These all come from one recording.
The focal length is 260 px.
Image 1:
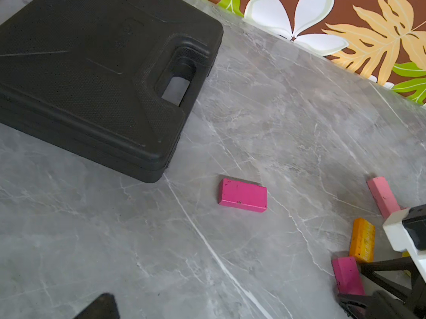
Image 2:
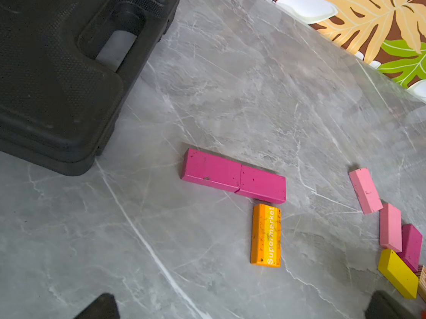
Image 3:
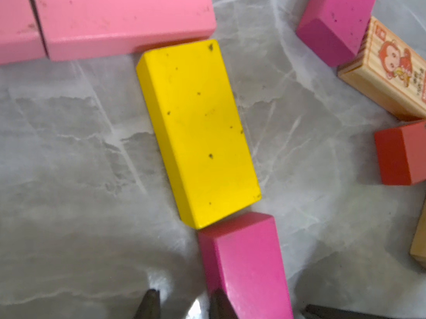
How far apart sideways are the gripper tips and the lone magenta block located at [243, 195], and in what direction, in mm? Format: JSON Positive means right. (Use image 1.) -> {"right_mm": 3}
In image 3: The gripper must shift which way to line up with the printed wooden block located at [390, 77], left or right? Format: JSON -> {"value": "right"}
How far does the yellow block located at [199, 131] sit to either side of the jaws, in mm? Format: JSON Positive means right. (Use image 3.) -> {"right_mm": 5}
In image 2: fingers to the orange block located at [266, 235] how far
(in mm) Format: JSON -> {"value_mm": 174}
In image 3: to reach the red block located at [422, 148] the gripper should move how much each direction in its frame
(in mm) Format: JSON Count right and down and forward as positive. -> {"right_mm": 130, "down_mm": -28, "forward_mm": 67}
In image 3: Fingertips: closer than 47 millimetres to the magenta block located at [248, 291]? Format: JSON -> {"value": true}
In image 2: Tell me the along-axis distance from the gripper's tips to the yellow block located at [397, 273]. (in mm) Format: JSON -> {"value_mm": 180}
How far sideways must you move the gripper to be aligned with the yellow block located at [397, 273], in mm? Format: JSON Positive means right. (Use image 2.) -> {"right_mm": 209}
